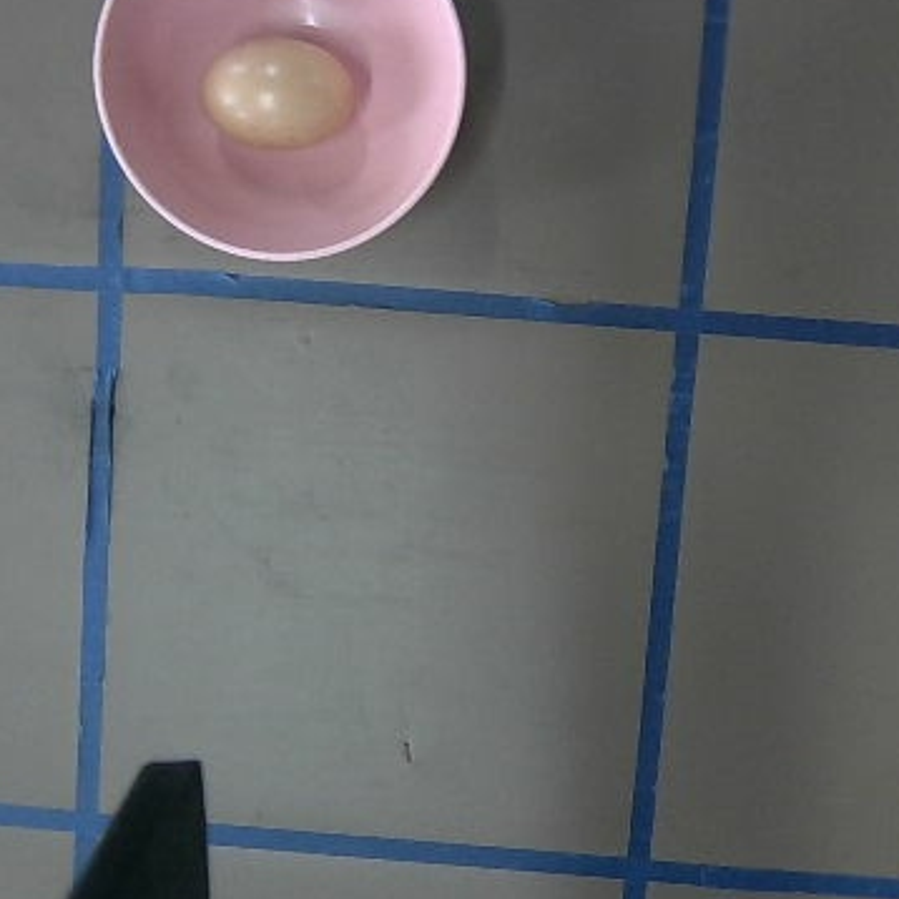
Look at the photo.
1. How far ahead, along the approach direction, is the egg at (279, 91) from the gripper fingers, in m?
Roughly 0.294m.
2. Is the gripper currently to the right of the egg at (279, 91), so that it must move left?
yes
